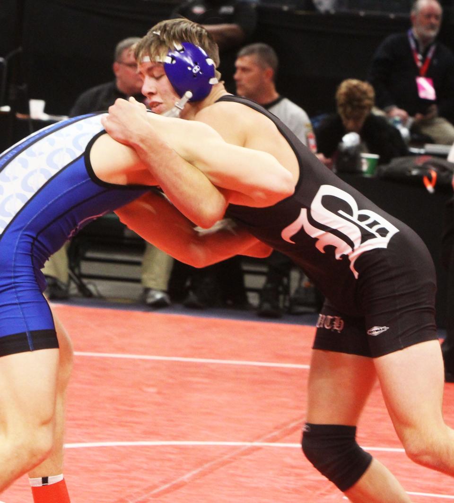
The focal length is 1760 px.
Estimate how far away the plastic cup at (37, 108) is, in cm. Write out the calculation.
Opposite edges: (37, 99), (37, 119)
Real size ≈ 17.4 cm
Size in pixels = 119 − 99 = 20 px
Depth = focal length × real size / size in pixels = 1760 × 17.4 / 20 = 1531.2 cm
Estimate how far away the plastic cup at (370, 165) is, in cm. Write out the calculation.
Opposite edges: (369, 153), (369, 177)
Real size ≈ 18.0 cm
Size in pixels = 177 − 153 = 24 px
Depth = focal length × real size / size in pixels = 1760 × 18.0 / 24 = 1320.0 cm
